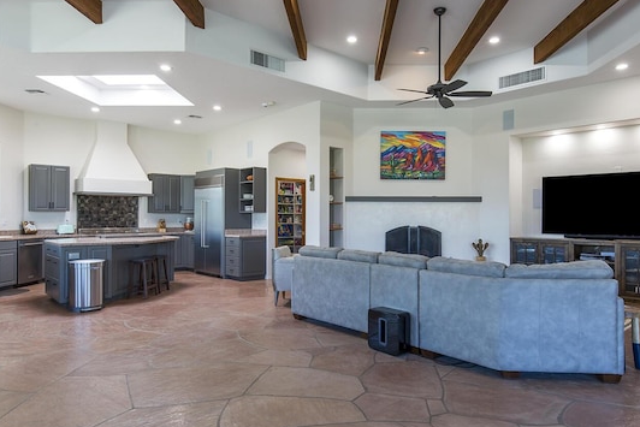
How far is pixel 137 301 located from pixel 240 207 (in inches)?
119

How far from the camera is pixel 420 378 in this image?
10.4ft

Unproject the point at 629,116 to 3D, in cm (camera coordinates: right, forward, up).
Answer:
(458, 594, 144)

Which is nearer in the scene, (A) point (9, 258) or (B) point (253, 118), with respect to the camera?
(A) point (9, 258)

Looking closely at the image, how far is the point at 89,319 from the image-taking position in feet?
16.8

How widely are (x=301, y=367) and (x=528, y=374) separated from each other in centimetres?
188

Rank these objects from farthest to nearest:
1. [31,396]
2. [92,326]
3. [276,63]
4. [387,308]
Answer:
[276,63] → [92,326] → [387,308] → [31,396]

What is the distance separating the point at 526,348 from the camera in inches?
123

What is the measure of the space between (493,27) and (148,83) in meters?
5.84

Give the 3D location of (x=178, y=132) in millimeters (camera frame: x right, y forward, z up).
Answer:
(-3429, 10195, 1953)

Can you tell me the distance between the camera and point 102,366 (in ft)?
11.5

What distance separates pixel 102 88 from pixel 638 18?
27.1 ft

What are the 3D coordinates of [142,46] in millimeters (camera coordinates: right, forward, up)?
(-2186, 5233, 2062)

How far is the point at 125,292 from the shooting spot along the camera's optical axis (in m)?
6.41

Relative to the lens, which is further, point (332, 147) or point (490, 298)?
point (332, 147)

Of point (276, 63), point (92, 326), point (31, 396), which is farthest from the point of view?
point (276, 63)

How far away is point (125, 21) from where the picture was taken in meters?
5.24

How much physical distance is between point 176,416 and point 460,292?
7.63 feet

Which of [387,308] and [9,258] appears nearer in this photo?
[387,308]

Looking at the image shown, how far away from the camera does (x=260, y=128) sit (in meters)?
8.64

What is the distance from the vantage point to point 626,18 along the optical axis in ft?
16.8

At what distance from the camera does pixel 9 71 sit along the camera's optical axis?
5.99 m

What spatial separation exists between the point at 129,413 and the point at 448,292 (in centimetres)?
255
